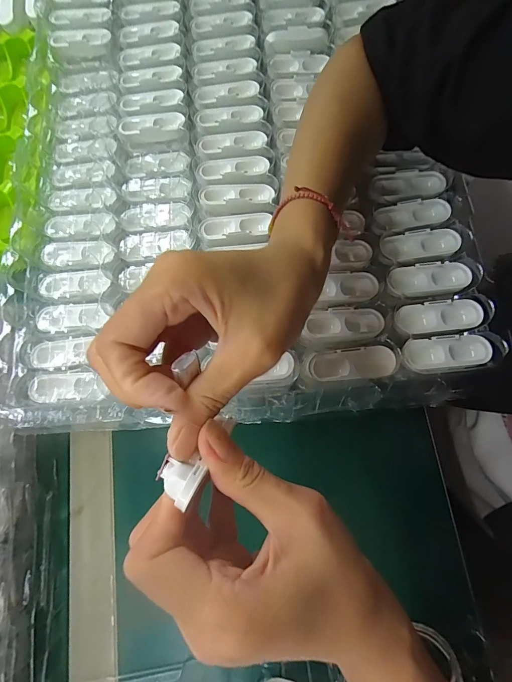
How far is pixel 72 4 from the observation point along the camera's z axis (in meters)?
0.370

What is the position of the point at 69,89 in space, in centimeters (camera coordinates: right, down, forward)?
(-20.5, -27.6, 36.9)

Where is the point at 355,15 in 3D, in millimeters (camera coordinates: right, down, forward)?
(106, -349, 360)

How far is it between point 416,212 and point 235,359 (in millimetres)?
245

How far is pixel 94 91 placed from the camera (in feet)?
1.191

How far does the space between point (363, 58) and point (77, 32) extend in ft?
1.071

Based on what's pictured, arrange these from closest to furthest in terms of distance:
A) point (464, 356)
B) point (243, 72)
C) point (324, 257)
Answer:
point (324, 257)
point (464, 356)
point (243, 72)

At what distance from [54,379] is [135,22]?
0.392 metres

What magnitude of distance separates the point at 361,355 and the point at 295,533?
0.484 ft

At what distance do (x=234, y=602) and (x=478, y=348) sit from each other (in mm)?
243

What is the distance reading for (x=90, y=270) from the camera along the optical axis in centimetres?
30.6

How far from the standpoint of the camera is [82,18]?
0.365 m

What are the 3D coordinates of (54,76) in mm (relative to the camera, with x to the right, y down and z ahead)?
(-218, -287, 364)

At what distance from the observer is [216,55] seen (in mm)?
348

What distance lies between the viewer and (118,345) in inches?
5.38

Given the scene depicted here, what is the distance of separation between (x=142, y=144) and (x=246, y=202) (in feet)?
0.454

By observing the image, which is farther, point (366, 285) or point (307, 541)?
point (366, 285)

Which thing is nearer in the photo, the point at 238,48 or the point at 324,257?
the point at 324,257

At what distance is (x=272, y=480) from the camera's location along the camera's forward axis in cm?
15.0

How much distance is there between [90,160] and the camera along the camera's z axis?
0.337 m

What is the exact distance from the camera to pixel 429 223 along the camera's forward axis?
0.958 ft

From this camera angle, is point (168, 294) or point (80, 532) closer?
point (168, 294)

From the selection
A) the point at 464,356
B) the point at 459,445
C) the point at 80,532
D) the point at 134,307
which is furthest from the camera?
the point at 459,445
